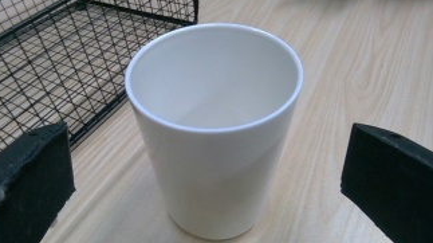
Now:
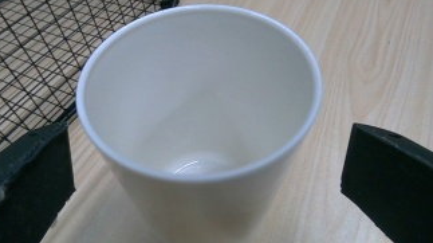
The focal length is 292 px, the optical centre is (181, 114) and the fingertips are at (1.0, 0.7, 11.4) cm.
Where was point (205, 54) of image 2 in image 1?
[218, 63]
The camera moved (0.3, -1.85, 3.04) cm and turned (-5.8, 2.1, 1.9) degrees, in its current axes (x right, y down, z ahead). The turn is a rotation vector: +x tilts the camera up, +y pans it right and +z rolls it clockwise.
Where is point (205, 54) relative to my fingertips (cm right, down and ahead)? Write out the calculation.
Match in image 1: (218, 63)
Lens distortion: small
Without the rotation = (218, 63) rotated by (5.8, -2.1, -1.9) degrees = (206, 31)
Disparity in y = 31 - 54 = -23 px
Pixels from centre = 31 - 114 = -83 px
Depth = (focal length * move down - pixels from centre * move ahead) / disparity = (292 * (-1.85) - (-83) * 3.04) / (-23) = (-540.2 - (-252.32)) / (-23) = -287.88 / (-23) = 12.5 cm
Right of the camera = (x - centre x) * depth / focal length = (205 - 181) * 12.5 / 292 = 1.0 cm
Down from the camera = (y - centre y) * depth / focal length = (54 - 114) * 12.5 / 292 = -2.6 cm
Offset = (right, down, depth) - fingertips = (1.0, -2.6, 12.5) - (1.0, 0.7, 11.4) = (0.0, -3.3, 1.1) cm
Would closing now pinch that exact spot? no
